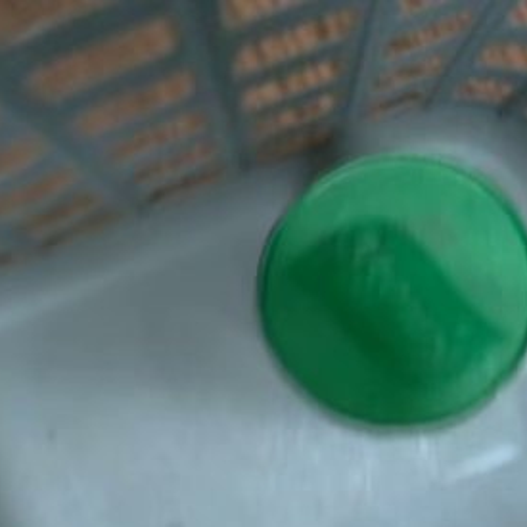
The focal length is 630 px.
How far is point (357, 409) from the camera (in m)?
0.15
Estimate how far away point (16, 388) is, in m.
0.23
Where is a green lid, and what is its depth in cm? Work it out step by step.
Position in the image: (399, 265)
Edges: (305, 387), (498, 193)
Span in pixels = sqrt((498 - 305)**2 + (387 - 193)**2) = 274 px
Real span ~ 6.3 cm
Distance from the camera = focal length * real span / span in pixels = 630 * 6.3 / 274 = 14.5 cm
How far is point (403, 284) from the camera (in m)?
0.14
